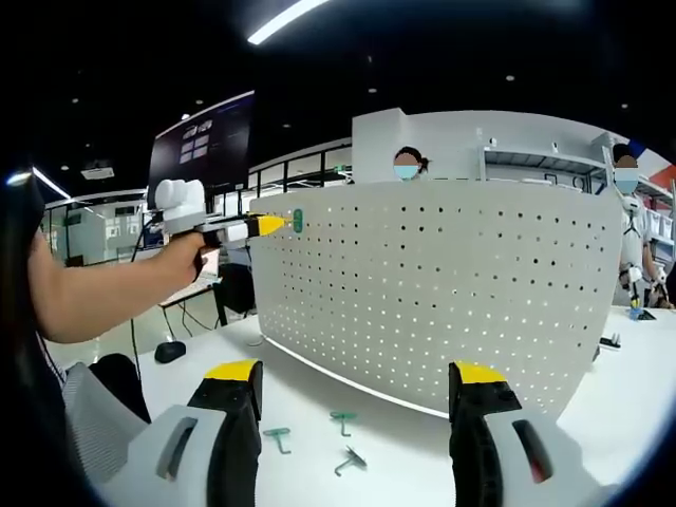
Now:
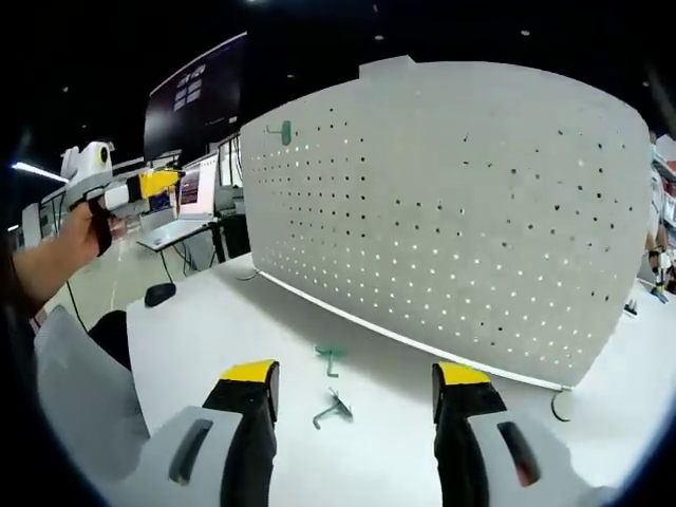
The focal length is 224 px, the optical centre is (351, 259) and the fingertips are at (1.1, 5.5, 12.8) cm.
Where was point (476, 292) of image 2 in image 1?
[470, 337]
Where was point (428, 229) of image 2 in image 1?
[425, 288]
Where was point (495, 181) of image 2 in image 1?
[483, 246]
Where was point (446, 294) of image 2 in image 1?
[443, 341]
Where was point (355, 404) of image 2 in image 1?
[369, 456]
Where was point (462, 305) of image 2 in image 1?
[457, 350]
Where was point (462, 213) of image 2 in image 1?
[454, 274]
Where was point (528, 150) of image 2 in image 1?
[510, 217]
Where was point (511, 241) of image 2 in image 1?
[498, 293]
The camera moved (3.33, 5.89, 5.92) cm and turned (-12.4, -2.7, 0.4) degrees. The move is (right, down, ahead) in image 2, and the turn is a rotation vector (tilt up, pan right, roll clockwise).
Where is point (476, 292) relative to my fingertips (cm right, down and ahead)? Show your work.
In image 1: (470, 337)
Lens distortion: too large to triangulate
Depth by eye ≈ 22.6 cm
Right of the camera ≈ 14.4 cm
Down from the camera ≈ 3.7 cm
Offset = (right, down, depth) - fingertips = (14.4, 3.7, 22.6) - (1.1, 5.5, 12.8) = (13.3, -1.8, 9.8) cm
If I closed now, would that point be between the fingertips? no
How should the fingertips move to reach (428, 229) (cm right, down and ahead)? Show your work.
In image 1: (425, 288)
Lens distortion: too large to triangulate
Depth by eye ≈ 24.2 cm
Right of the camera ≈ 8.8 cm
Down from the camera ≈ -3.4 cm
Offset = (right, down, depth) - fingertips = (8.8, -3.4, 24.2) - (1.1, 5.5, 12.8) = (7.7, -8.9, 11.4) cm
If I closed now, would that point be between the fingertips? no
